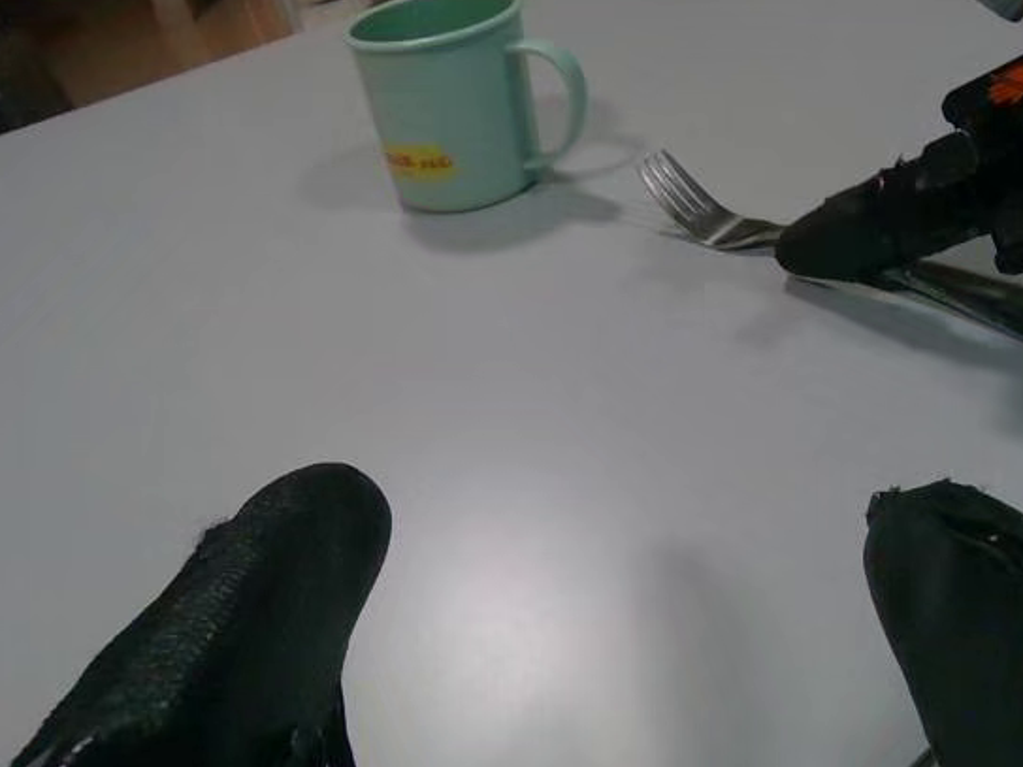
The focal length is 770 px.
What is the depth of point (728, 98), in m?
0.403
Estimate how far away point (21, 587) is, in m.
0.232
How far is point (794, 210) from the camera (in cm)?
31.5
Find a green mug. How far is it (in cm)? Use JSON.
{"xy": [454, 95], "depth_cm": 32.2}
